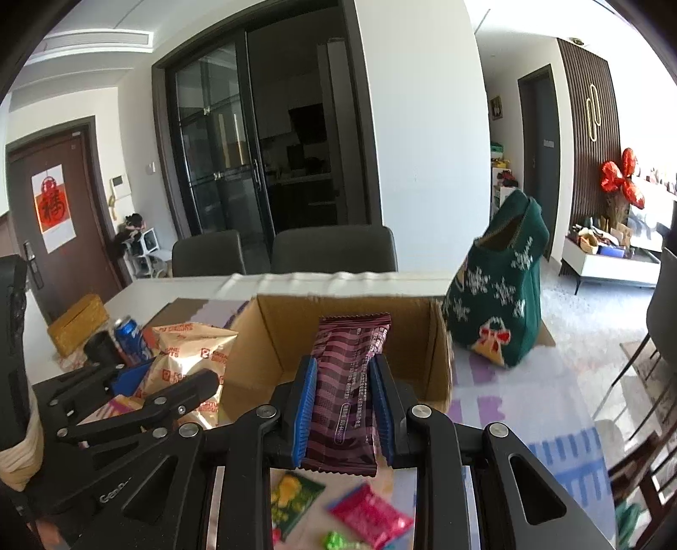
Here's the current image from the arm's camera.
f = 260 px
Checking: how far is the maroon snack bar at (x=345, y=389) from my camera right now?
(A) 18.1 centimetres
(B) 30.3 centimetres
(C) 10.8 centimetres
(C) 10.8 centimetres
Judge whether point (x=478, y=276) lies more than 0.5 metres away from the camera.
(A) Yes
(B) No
(B) No
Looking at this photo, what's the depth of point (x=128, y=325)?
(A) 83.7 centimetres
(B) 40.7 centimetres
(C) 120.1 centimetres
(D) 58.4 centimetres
(B) 40.7 centimetres
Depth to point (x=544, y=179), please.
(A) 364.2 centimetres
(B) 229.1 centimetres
(B) 229.1 centimetres
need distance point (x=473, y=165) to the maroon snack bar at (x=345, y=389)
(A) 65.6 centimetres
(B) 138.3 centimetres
(B) 138.3 centimetres
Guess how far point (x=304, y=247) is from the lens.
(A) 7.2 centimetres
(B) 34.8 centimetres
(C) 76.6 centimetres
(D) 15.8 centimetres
(C) 76.6 centimetres
